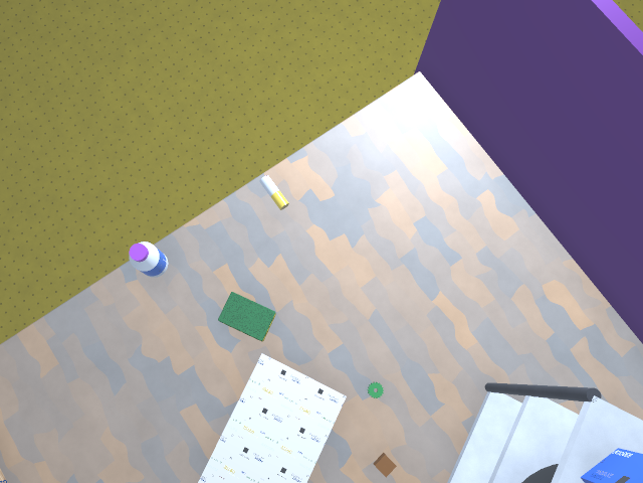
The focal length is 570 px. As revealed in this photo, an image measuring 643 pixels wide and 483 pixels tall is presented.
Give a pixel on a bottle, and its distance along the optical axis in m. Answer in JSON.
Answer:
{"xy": [148, 259], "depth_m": 0.975}

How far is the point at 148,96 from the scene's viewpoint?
2.159 meters

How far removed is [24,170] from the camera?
2079 mm

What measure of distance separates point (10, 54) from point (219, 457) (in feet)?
6.380

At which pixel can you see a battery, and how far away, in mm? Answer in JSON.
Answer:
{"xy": [274, 192], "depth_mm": 1085}

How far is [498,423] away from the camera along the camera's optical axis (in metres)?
1.009

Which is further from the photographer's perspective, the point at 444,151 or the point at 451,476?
the point at 444,151

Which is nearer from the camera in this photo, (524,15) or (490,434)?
(524,15)

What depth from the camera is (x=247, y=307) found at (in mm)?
1029

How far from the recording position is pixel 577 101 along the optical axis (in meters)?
0.832

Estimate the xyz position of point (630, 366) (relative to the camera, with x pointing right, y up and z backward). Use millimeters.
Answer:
(543, -221, -1054)

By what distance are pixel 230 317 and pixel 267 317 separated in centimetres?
6.7

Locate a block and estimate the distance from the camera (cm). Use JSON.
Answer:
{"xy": [384, 465], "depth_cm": 97.8}

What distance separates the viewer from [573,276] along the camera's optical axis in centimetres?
108.8

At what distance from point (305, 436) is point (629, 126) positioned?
0.676 m

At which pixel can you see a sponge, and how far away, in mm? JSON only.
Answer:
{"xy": [247, 316], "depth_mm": 1025}

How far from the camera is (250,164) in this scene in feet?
6.918

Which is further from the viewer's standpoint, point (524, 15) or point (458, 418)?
point (458, 418)

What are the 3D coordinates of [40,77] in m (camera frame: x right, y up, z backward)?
(-1.091, 0.634, -2.164)

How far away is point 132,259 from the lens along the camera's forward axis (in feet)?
3.206

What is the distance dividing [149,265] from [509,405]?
0.670m
